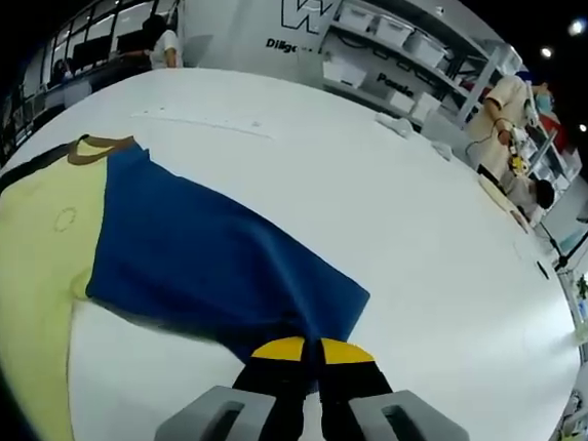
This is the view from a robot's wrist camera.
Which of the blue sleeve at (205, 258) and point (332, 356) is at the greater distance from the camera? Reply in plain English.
The more distant is the blue sleeve at (205, 258).
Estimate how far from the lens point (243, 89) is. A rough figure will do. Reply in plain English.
Approximately 51 cm.
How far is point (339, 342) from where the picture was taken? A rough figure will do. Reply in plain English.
Its depth is about 9 cm.
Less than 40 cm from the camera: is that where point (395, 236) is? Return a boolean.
true
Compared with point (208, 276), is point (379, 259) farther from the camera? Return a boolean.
true
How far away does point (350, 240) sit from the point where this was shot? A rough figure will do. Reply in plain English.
It's about 20 cm away.
